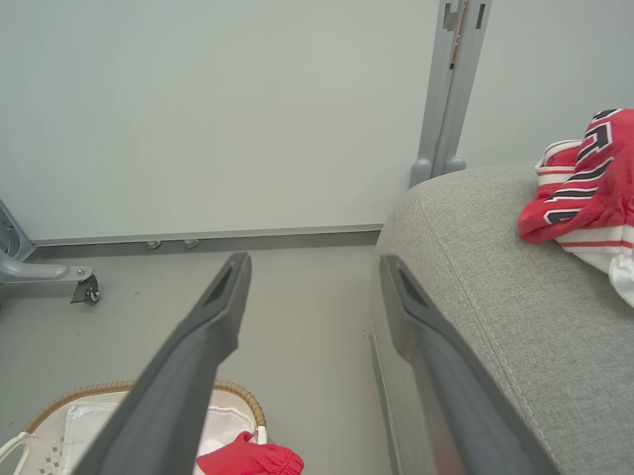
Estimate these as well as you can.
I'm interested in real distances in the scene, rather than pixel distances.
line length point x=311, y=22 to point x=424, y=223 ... 386 mm
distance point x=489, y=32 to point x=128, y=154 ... 688 mm
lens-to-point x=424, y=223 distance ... 349 mm
